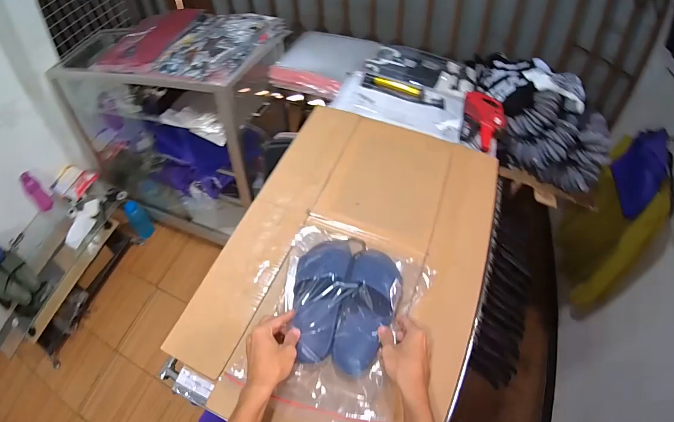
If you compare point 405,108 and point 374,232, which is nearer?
point 374,232

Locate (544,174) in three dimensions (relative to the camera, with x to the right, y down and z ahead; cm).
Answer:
(62.1, -12.0, 95.7)

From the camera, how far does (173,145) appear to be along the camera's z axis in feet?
4.452

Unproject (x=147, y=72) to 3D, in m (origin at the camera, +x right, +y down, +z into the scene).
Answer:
(-0.570, -0.455, 0.980)

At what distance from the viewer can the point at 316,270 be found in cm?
61.2

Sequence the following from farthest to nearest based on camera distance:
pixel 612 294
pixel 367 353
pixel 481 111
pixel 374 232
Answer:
pixel 612 294
pixel 481 111
pixel 374 232
pixel 367 353

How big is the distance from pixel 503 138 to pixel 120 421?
1851mm

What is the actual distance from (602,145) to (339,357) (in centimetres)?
90.1

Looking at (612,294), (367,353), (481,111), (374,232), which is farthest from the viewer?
(612,294)

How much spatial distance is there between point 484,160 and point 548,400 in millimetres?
1225

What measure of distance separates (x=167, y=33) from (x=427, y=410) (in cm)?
129.8

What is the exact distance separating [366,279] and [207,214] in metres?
1.273

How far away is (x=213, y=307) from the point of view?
0.635 meters

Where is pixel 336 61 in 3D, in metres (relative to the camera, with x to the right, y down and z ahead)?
(0.012, -0.483, 1.114)

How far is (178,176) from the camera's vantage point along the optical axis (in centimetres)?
155.8

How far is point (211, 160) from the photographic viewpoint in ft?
4.376

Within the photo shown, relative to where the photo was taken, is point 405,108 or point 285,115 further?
point 285,115

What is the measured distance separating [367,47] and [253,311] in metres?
0.977

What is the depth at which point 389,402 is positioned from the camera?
522 millimetres

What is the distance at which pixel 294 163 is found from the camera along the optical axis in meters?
0.836

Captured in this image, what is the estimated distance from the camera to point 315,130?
2.943 ft

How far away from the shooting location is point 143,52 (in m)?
1.008

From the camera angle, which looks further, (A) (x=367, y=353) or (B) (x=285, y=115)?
(B) (x=285, y=115)
